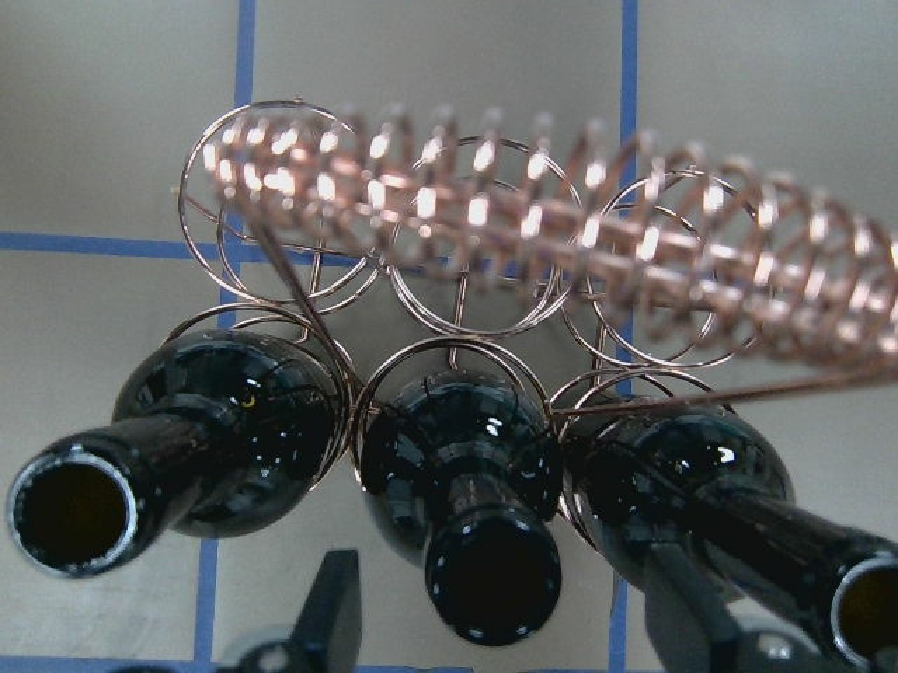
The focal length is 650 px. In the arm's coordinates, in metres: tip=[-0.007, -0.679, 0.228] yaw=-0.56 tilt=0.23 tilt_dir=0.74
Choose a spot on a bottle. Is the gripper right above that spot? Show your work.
Bottle: at (459, 456)
Where the gripper would land: (501, 575)
Error right in the image ≈ -0.008 m
Error up in the image ≈ 0.027 m
Image right, in the arm's axes = (cos(yaw), sin(yaw)) = (cos(-0.56), sin(-0.56)) = (0.847, -0.531)
Image up, in the arm's axes = (-sin(yaw), cos(yaw)) = (0.531, 0.847)
Move = error right × image right + error up × image up = -0.008 × (0.847, -0.531) + 0.027 × (0.531, 0.847) = (0.008, 0.027) m
New position = tip + move = (-0.007, -0.679) + (0.008, 0.027) = (0.001, -0.652) m
Length of the move = √(0.008² + 0.027²) = 0.028 m
Lined up (within 0.02 m)? 0.028 ≥ 0.02, so no
